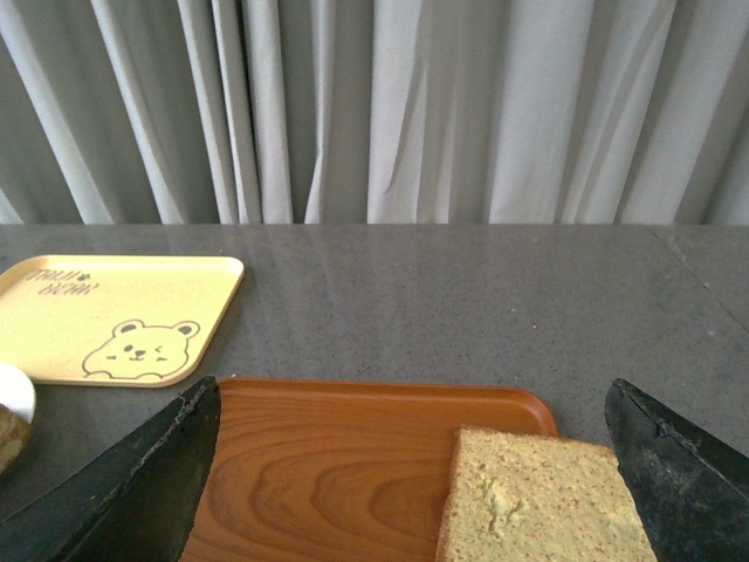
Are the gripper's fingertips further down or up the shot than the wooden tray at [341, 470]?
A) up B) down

A

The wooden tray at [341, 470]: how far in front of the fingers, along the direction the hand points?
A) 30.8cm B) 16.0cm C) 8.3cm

B

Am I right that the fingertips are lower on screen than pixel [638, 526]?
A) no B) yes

A

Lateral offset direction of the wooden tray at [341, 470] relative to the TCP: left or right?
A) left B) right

A

